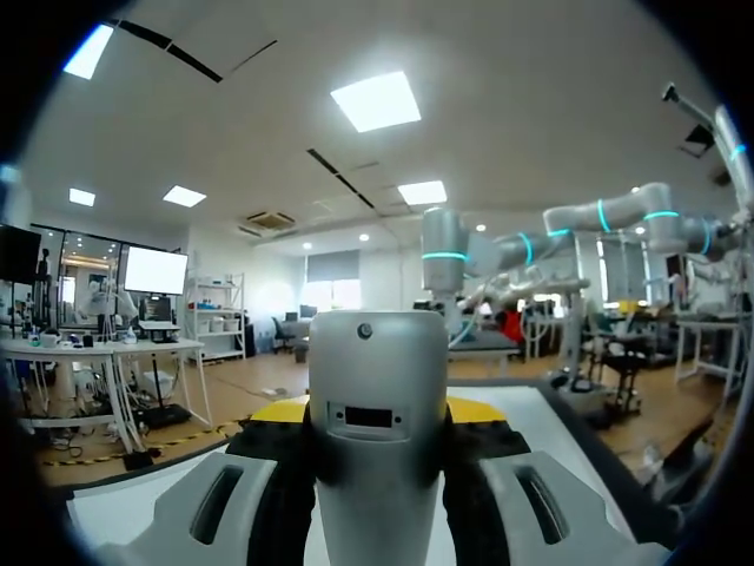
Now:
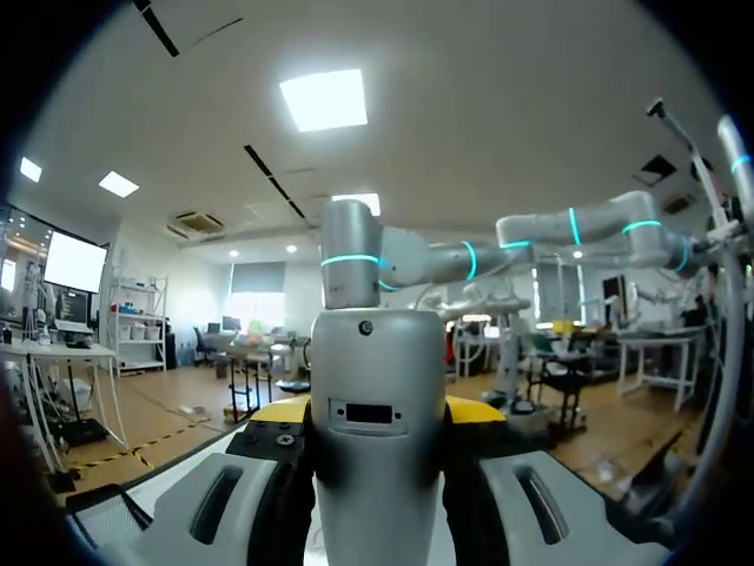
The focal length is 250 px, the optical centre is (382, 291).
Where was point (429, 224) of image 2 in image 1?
[494, 206]
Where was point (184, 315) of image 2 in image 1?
[262, 306]
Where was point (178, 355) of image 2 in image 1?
[257, 344]
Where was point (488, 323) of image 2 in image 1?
[556, 303]
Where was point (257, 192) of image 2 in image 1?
[325, 189]
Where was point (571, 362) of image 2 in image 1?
[629, 343]
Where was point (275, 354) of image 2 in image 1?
hidden
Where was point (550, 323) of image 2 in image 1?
[617, 303]
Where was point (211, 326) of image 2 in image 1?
[289, 315]
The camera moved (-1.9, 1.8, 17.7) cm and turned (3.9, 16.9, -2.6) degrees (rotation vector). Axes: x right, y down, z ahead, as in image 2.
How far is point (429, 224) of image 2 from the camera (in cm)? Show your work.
In image 1: (494, 206)
Lens distortion: too large to triangulate
Estimated depth ≈ 390.8 cm
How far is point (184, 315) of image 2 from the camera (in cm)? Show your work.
In image 1: (262, 306)
Lens distortion: too large to triangulate
Estimated depth ≈ 396.3 cm
